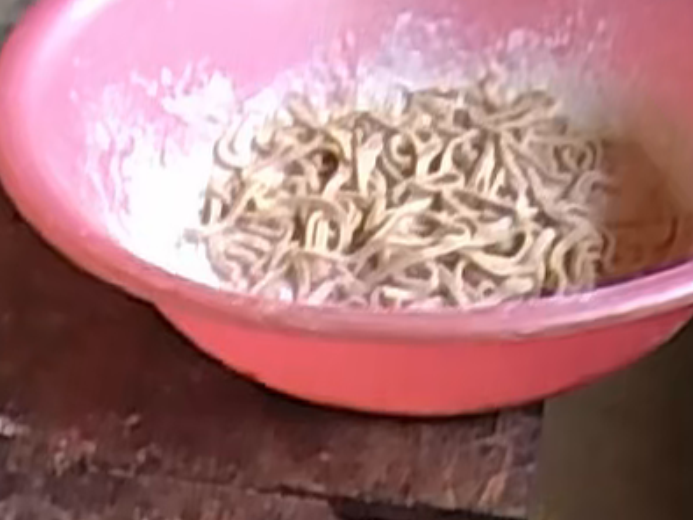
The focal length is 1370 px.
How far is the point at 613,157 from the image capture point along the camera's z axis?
2.572 ft

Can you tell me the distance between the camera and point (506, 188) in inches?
29.71

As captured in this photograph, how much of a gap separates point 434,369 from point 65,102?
0.27m

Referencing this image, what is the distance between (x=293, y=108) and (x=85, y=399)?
10.12 inches

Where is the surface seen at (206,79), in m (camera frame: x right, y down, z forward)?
(-0.081, -0.104, 0.804)

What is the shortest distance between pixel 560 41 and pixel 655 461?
0.95 meters

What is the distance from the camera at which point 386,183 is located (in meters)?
0.76

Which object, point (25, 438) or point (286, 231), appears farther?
point (286, 231)

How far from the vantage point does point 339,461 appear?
24.40 inches

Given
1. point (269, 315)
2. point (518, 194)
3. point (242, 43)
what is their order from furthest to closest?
point (242, 43) > point (518, 194) > point (269, 315)

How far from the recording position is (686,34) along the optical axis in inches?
30.47

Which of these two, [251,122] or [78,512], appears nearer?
[78,512]

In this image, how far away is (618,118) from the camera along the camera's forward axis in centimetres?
79.3

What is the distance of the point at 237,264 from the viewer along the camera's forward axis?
73.5 centimetres

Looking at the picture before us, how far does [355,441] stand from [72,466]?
13.0 centimetres

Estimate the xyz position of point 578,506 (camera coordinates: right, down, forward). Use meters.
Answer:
(0.273, 0.290, 1.599)

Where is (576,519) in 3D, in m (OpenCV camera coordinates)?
(0.271, 0.305, 1.600)

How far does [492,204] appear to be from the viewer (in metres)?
0.74

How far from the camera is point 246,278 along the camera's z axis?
728 mm

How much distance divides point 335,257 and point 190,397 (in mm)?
112

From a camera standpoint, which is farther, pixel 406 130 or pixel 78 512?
pixel 406 130

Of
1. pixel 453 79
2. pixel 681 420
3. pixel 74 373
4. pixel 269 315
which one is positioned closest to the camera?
pixel 269 315

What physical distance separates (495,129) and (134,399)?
274 mm
